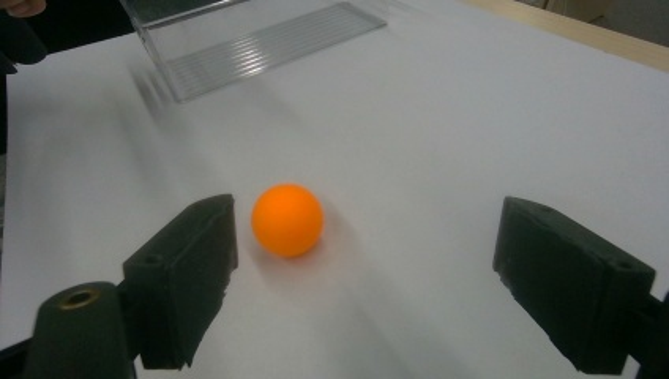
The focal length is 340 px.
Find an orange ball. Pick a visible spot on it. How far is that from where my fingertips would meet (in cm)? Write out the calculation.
Where the fingertips would meet: pixel (361, 209), depth: about 11.2 cm
Orange ball: pixel (286, 217), depth: about 17.9 cm
Forward = object depth - fingertip depth = 17.9 - 11.2 = 6.7 cm
Right of the fingertips: about -3.4 cm
Down from the fingertips: about 0.8 cm
Straight-line distance = sqrt(forward^2 + right^2 + down^2) = sqrt(6.7^2 + (-3.4)^2 + 0.8^2) = 7.6 cm
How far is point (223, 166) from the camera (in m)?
0.260
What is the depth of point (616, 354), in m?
0.067
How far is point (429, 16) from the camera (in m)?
0.406
